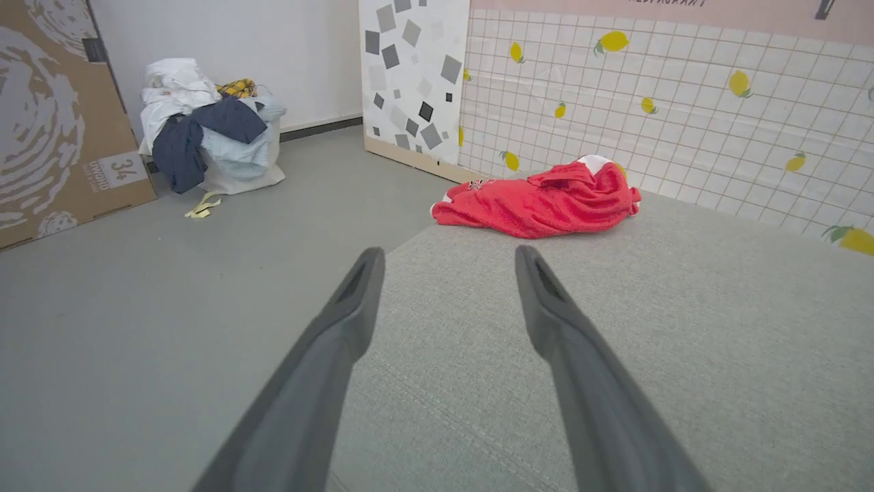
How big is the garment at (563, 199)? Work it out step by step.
Real size: about 21.4 cm
Opposite edges: (454, 224), (628, 185)
Size in pixels = sqrt((628 - 454)^2 + (224 - 185)^2) = 178 px
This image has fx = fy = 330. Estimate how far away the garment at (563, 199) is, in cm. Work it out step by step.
Depth = focal length * real size / size in pixels = 330 * 21.4 / 178 = 39.7 cm
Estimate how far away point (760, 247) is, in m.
0.381
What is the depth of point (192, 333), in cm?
74.0
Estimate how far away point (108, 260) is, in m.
0.944
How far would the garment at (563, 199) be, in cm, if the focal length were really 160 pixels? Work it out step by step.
Depth = focal length * real size / size in pixels = 160 * 21.4 / 178 = 19.2 cm
